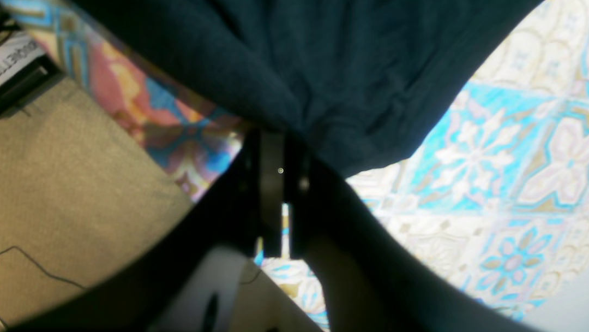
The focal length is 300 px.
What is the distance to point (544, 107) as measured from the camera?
0.669 ft

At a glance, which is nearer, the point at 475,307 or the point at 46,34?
the point at 475,307

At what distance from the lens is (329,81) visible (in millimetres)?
145

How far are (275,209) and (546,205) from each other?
0.825 feet

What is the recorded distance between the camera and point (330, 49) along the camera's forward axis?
14.1 centimetres

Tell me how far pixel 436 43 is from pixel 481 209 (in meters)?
0.134

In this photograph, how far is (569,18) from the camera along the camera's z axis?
18.5 cm

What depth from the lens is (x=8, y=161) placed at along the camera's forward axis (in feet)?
2.349

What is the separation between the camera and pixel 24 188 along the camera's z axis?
0.751 meters

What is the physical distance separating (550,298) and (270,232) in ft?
1.127

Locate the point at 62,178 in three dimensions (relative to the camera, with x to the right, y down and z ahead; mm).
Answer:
(-626, 33, 769)

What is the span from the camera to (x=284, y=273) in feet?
0.631

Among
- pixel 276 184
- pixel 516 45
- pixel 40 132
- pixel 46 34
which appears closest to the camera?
pixel 276 184

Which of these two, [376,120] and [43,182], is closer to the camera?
[376,120]

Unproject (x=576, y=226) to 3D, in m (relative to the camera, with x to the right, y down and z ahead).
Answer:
(0.242, 0.052, 0.267)

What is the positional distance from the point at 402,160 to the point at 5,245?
1092 mm

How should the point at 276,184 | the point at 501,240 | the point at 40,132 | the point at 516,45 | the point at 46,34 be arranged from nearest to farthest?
the point at 276,184
the point at 46,34
the point at 516,45
the point at 501,240
the point at 40,132

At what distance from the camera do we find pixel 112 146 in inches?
30.71

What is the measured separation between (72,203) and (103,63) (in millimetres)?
877

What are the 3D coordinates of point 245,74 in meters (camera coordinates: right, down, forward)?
(-0.021, -0.039, 0.127)

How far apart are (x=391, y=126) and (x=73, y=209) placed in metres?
0.943

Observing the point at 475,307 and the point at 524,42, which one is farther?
the point at 524,42

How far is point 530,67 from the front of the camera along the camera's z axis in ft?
0.619
